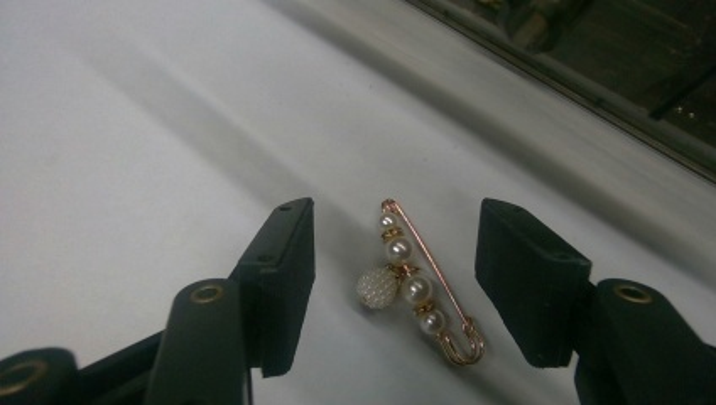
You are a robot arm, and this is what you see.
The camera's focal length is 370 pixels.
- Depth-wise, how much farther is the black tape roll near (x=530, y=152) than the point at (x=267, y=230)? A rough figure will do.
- not in frame
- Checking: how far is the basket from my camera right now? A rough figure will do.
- not in view
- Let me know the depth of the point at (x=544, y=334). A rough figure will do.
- around 7cm
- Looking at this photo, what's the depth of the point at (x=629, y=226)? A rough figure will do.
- around 13cm
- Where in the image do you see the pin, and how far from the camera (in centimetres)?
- (x=419, y=282), 11cm
